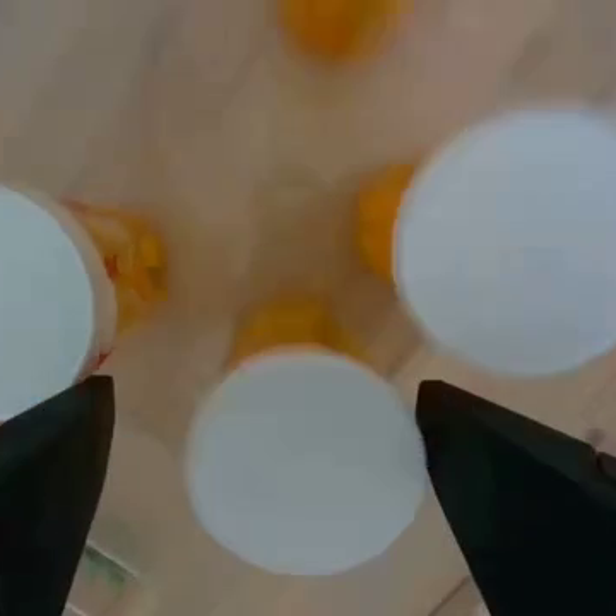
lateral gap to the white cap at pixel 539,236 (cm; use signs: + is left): -3.8
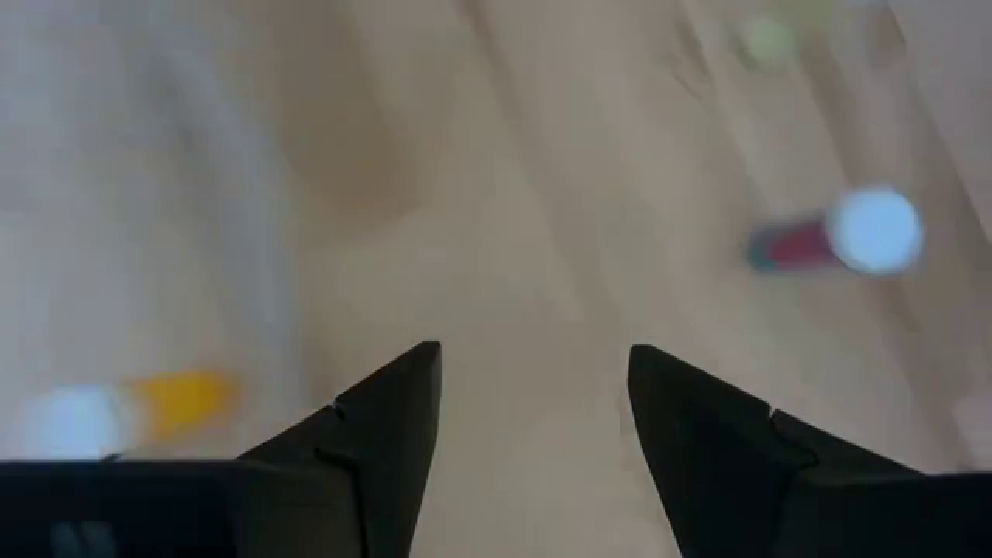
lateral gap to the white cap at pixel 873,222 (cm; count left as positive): -10.8
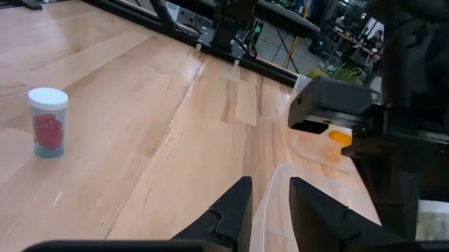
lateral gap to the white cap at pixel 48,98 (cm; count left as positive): +18.0
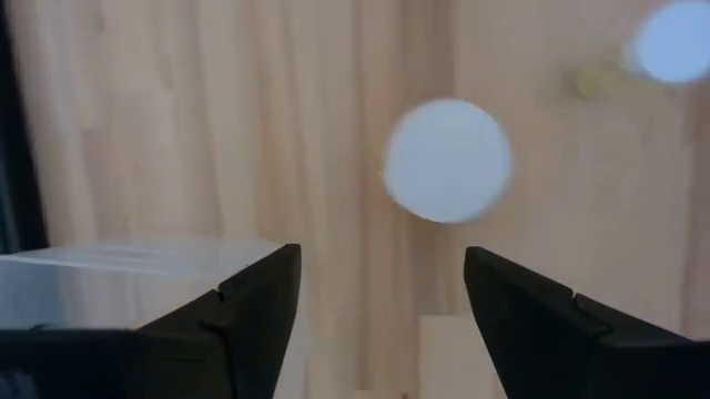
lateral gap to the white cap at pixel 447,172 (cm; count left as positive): -2.1
